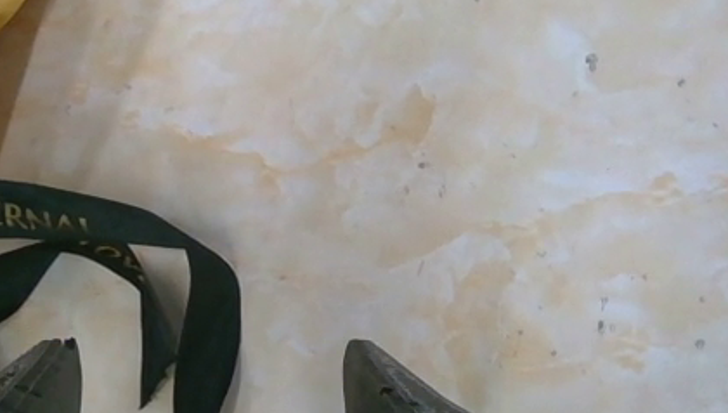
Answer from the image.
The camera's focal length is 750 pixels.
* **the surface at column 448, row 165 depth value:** 10.0 inches
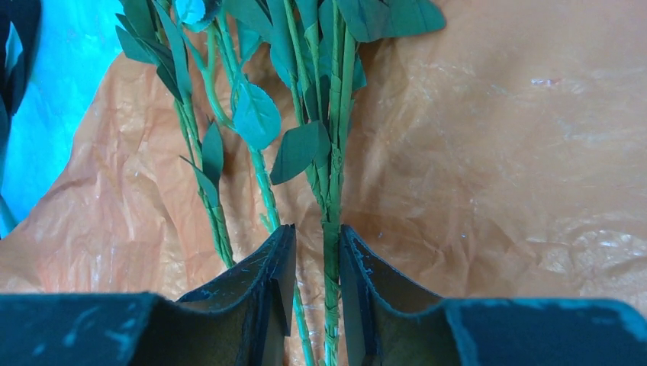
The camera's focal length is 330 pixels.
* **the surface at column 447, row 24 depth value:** 4.7 inches
